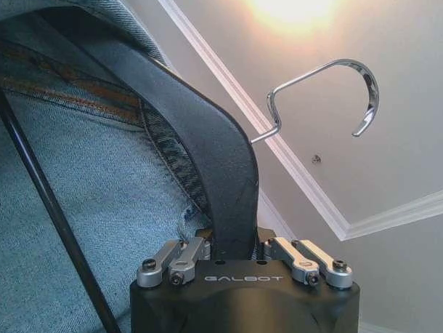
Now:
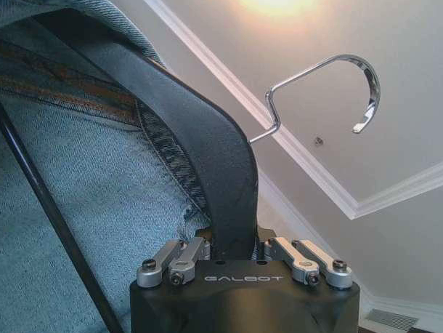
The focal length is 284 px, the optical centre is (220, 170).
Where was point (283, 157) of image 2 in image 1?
[280, 171]
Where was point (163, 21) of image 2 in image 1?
[175, 24]
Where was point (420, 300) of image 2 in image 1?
[402, 330]
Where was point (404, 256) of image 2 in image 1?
[391, 283]
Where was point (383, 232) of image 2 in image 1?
[373, 256]
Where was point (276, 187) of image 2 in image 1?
[269, 201]
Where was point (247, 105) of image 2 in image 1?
[249, 115]
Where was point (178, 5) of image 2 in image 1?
[192, 10]
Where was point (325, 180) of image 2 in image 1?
[319, 199]
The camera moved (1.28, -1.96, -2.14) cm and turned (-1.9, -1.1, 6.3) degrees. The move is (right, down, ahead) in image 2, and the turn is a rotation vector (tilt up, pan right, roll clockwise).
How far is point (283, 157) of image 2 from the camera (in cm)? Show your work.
Same point in image 1: (280, 171)
Lens distortion: small
Without the rotation = (280, 171) rotated by (1.9, 1.1, -6.3) degrees = (285, 155)
Disparity in x = 285 - 283 = 2 px, too small to triangulate
Estimated depth ≈ 290.6 cm
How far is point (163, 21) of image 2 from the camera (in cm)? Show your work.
Same point in image 1: (175, 24)
Lens distortion: small
Without the rotation = (175, 24) rotated by (1.9, 1.1, -6.3) degrees = (163, 18)
Disparity in y = 18 - 21 = -3 px, too small to triangulate
Estimated depth ≈ 324.4 cm
